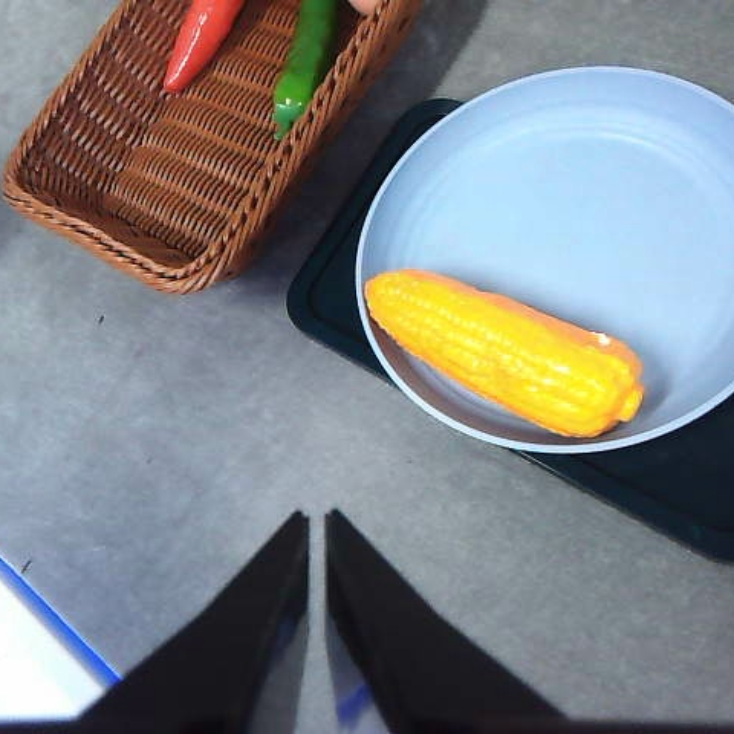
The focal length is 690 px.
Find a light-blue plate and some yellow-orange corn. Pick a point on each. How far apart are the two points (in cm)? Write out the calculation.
Light-blue plate: at (607, 201), depth: about 35.1 cm
Yellow-orange corn: at (503, 349), depth: about 30.1 cm
Difference in the image plane: about 10.1 cm
Depth difference = 35.1 - 30.1 = 5.0 cm
Straight-line distance = sqrt(difference in the image plane^2 + depth difference^2) = sqrt(10.1^2 + 5.0^2) = 11.3 cm
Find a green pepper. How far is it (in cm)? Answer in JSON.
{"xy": [305, 63], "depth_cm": 41.0}
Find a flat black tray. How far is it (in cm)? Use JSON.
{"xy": [730, 490], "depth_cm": 28.9}
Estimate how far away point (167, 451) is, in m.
0.399
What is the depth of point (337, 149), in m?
0.433
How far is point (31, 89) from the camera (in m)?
0.566
